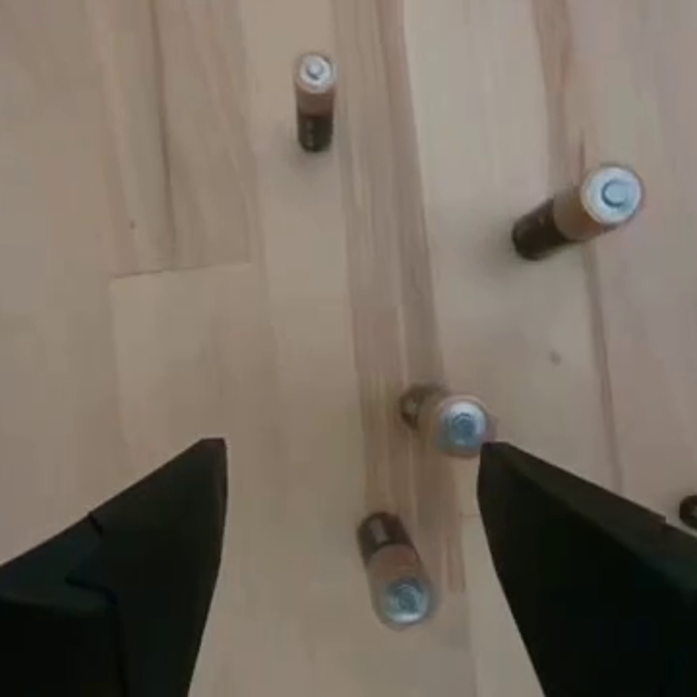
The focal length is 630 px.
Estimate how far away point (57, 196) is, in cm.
17.9
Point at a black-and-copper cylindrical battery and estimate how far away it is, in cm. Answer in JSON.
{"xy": [589, 210], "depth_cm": 12.7}
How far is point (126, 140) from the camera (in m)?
0.178
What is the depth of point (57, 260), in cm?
17.9
